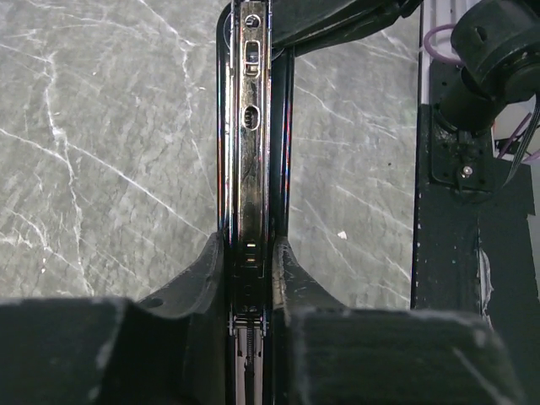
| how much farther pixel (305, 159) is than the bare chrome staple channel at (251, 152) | 0.261 m. |
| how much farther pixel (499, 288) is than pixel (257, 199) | 0.190 m. |
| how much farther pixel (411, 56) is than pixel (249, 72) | 0.341 m. |
